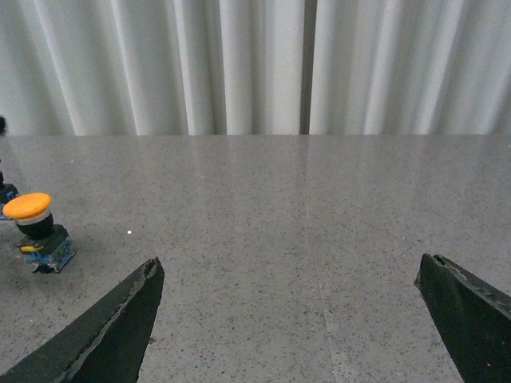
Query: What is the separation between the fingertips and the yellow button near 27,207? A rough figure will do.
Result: Something like 29 cm.
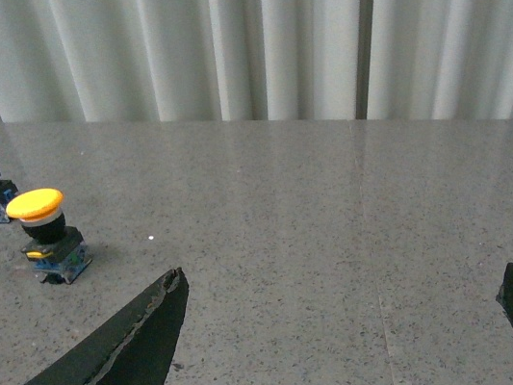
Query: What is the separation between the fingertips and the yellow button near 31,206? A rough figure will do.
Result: Something like 29 cm.
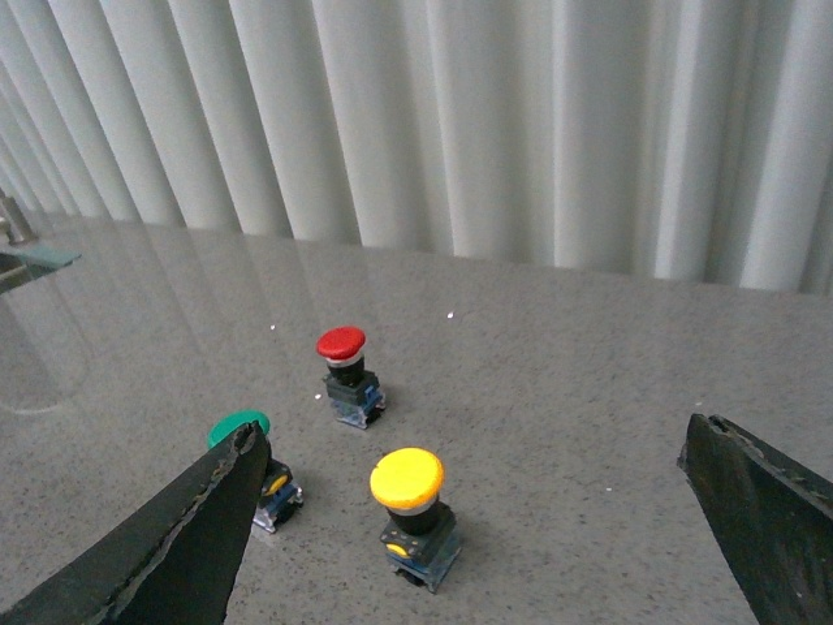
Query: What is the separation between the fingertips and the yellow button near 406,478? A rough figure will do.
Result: Something like 18 cm.
